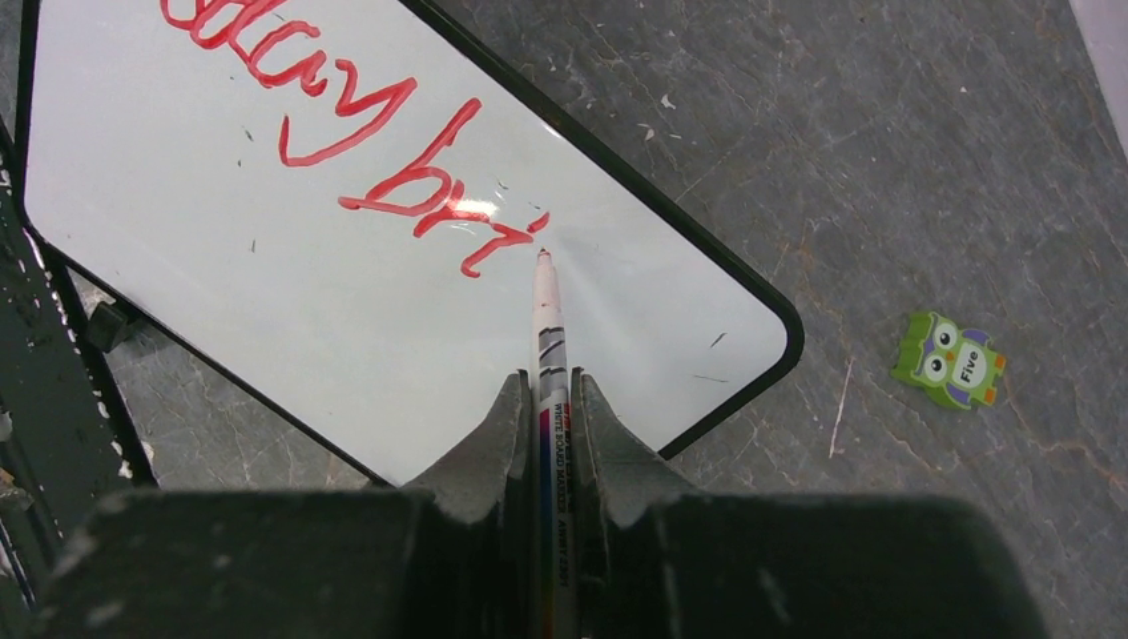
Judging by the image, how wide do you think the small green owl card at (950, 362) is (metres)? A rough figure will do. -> about 0.07 m
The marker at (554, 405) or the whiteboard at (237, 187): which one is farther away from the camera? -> the whiteboard
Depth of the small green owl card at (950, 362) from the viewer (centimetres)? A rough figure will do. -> about 38 cm
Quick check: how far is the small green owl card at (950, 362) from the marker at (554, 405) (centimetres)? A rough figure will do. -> about 37 cm
